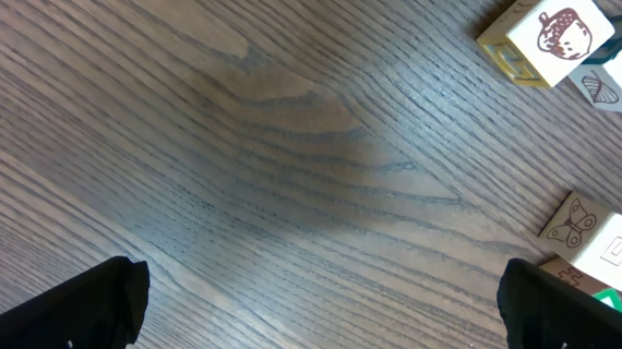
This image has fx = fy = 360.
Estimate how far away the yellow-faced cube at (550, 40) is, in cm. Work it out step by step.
True size ≈ 3.7 cm
Edges: (516, 1), (575, 67)
Size in pixels = √((575 − 516)² + (67 − 1)²) = 89 px
Distance from the camera = focal length × true size ÷ size in pixels = 360 × 3.7 ÷ 89 = 15.0 cm
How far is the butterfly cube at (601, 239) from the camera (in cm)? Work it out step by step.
True size ≈ 3.0 cm
Edges: (584, 271), (616, 213)
Size in pixels = √((616 − 584)² + (271 − 213)²) = 66 px
Distance from the camera = focal length × true size ÷ size in pixels = 360 × 3.0 ÷ 66 = 16.4 cm
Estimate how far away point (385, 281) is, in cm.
19.9
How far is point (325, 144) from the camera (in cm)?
18.2
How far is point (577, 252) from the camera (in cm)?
16.2
